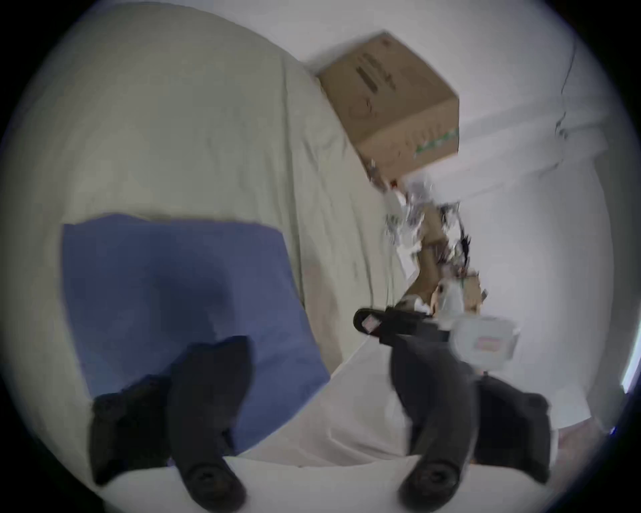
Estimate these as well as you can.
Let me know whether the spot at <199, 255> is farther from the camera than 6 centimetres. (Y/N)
Y
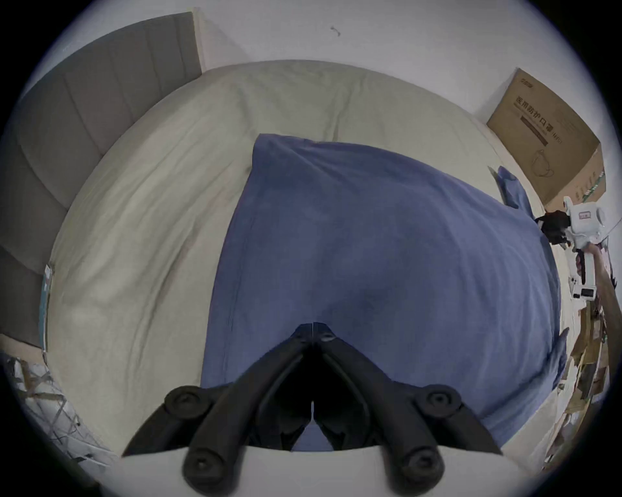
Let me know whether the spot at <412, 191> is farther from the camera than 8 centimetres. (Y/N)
Y
